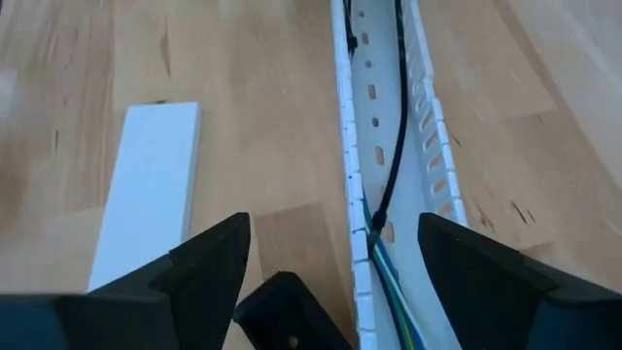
> If we drive the gripper forward 8 inches, do the fingertips stop short of the point where they'd be even with the channel at (390, 146)?
nope
> Left or right in the image: which way should the channel at (390, 146) be moved to line up with the gripper?
left
> quick check: gripper to the left of the black ziptie at (403, 115)?
yep
